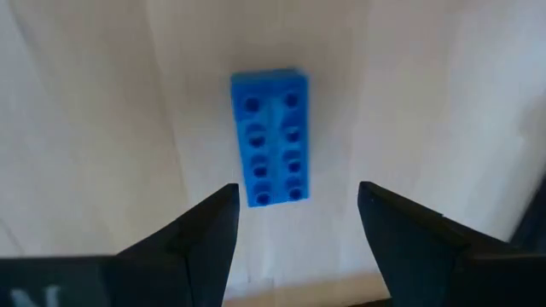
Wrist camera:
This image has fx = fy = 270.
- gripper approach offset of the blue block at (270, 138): 3.1 cm
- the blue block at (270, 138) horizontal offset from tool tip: left 1.2 cm
